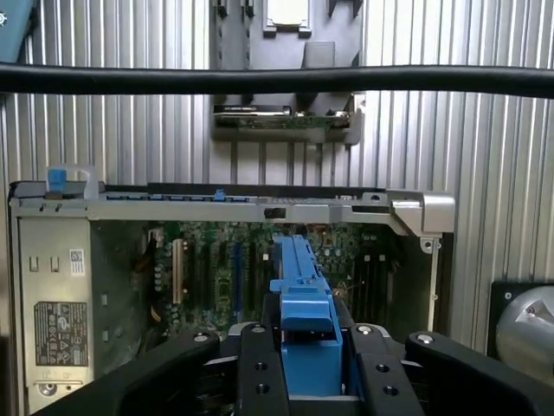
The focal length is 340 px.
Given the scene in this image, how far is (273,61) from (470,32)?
0.276m

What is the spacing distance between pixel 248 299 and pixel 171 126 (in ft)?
0.857

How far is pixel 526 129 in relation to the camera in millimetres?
478

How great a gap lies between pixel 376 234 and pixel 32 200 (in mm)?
399

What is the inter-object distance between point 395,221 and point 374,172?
0.164 metres

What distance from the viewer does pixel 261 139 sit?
47.5 centimetres

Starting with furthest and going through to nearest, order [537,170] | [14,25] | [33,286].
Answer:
[537,170]
[14,25]
[33,286]

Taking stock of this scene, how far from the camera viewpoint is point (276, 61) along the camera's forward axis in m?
0.458

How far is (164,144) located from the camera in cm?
47.1

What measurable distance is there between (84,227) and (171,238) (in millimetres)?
156

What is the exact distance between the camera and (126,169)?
0.472 meters

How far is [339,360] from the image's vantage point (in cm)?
11.0

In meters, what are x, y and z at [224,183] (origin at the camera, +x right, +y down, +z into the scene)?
(-0.073, -0.040, 0.477)

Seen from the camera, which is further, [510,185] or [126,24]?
[510,185]

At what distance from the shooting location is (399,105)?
47.4cm

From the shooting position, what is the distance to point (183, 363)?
9.2 centimetres

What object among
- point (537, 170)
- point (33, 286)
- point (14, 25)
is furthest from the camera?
point (537, 170)

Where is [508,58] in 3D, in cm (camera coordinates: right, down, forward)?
(32.4, -21.4, 47.1)

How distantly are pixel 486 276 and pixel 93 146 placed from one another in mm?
595

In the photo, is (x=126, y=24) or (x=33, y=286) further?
(x=126, y=24)

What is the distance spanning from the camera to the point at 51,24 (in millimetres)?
454

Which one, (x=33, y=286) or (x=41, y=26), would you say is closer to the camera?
(x=33, y=286)

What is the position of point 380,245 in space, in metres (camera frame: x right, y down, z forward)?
(0.143, 0.047, 0.470)
